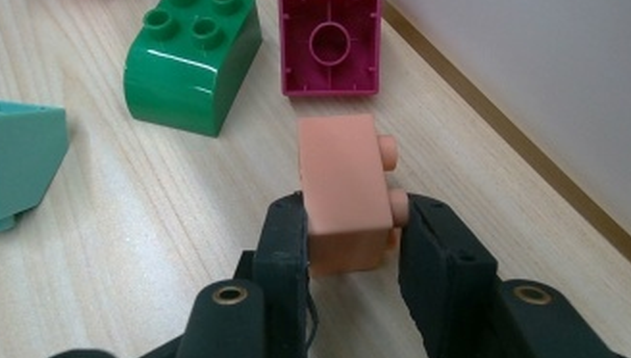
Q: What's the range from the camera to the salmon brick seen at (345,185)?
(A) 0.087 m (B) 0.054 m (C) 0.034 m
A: (A) 0.087 m
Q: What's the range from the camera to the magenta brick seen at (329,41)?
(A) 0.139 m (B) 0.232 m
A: (A) 0.139 m
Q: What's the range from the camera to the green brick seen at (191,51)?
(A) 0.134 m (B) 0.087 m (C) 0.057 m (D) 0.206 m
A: (A) 0.134 m
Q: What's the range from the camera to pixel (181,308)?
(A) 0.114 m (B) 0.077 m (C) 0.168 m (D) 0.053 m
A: (A) 0.114 m
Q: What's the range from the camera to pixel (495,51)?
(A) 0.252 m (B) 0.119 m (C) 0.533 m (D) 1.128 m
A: (B) 0.119 m
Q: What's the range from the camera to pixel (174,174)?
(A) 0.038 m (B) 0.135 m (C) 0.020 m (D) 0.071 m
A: (B) 0.135 m
